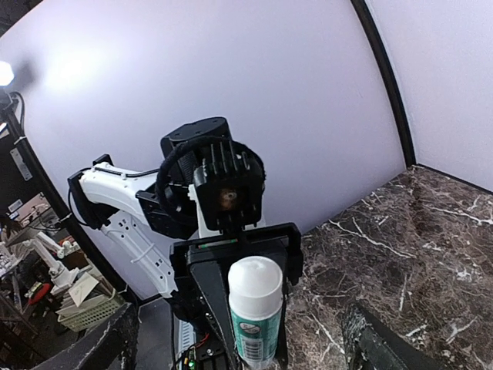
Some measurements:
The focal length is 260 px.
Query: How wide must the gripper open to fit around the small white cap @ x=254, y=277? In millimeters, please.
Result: 20 millimeters
